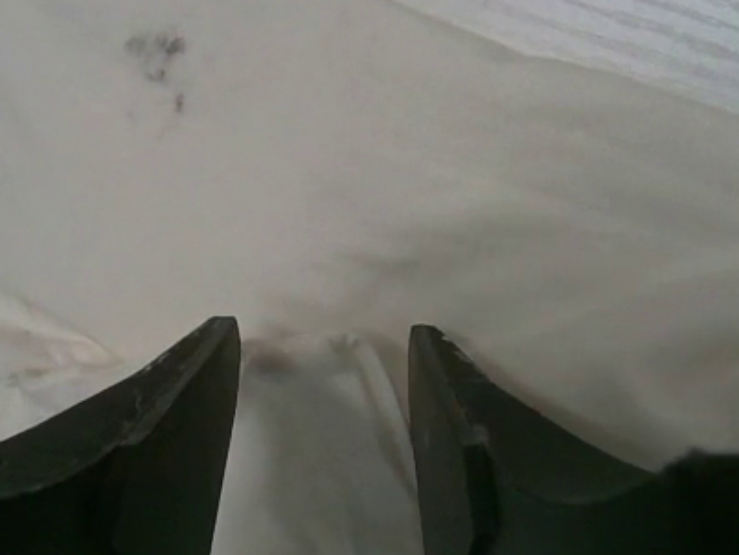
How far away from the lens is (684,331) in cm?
14.1

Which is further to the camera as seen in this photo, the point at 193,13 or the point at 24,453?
the point at 193,13

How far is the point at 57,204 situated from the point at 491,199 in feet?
0.41

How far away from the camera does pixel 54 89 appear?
198 mm

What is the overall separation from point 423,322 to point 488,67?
2.23 inches

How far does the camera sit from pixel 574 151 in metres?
0.14

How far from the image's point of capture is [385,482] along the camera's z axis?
17.1cm

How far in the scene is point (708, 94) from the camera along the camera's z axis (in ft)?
0.44

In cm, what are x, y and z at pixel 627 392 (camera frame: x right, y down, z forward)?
(5.2, 2.3, 14.6)

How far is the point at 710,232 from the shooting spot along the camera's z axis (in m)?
0.14

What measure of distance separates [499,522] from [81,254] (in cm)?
16.3

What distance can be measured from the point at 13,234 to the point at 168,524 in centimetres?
14.1

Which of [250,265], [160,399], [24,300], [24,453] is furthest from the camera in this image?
[24,300]

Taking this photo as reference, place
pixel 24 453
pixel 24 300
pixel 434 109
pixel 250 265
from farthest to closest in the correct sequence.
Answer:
1. pixel 24 300
2. pixel 250 265
3. pixel 434 109
4. pixel 24 453

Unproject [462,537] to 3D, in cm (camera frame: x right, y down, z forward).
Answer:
(1.2, 3.3, 9.2)

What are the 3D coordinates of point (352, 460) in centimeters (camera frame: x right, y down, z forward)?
(-0.4, 4.4, 17.4)

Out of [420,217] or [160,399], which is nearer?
[160,399]

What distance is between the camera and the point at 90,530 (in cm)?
7.4

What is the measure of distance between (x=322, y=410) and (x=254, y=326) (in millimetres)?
27

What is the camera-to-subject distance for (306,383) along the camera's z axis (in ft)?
0.58

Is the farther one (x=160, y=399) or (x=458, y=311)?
(x=458, y=311)

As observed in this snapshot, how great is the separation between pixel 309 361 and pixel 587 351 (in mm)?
65

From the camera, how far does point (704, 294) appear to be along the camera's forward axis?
13.9 cm
